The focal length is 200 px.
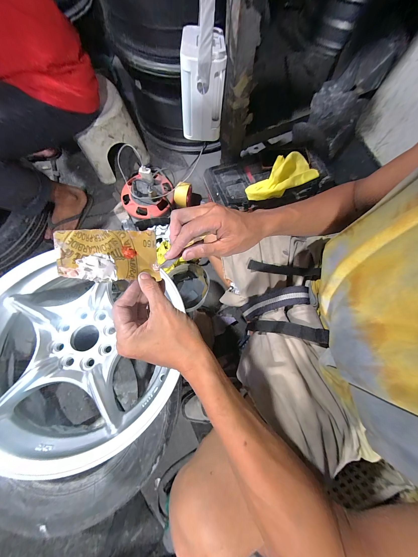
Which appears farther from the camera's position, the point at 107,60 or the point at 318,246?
the point at 107,60

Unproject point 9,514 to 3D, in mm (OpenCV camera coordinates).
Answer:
(-473, 561, 472)

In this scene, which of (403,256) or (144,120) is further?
(144,120)

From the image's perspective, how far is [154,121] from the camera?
0.830 m

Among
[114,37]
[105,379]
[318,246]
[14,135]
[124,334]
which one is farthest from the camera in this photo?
[114,37]

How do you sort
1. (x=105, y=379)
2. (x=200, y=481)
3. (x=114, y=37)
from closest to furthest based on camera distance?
(x=200, y=481) → (x=105, y=379) → (x=114, y=37)

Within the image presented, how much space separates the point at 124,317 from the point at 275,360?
10.77 inches

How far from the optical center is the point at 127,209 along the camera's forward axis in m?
0.758

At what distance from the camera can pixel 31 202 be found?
0.629 meters

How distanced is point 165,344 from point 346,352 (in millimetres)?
225

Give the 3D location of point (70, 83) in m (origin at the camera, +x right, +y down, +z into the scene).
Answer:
(-0.358, -0.504, 0.514)

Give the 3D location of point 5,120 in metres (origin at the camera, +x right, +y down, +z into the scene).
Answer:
(-0.477, -0.369, 0.466)

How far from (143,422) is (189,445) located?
1.368ft

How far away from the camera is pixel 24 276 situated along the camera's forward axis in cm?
42.5

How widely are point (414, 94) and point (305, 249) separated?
15.13 inches

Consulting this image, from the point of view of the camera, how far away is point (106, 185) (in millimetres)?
863

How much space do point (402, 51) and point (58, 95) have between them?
3.817 feet

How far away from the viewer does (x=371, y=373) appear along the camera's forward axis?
218 mm

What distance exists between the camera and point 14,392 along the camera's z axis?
340 millimetres

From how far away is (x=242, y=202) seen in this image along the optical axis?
63.4cm

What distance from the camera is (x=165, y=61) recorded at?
60.6cm

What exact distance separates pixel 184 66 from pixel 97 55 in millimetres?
836

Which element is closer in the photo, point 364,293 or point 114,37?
point 364,293
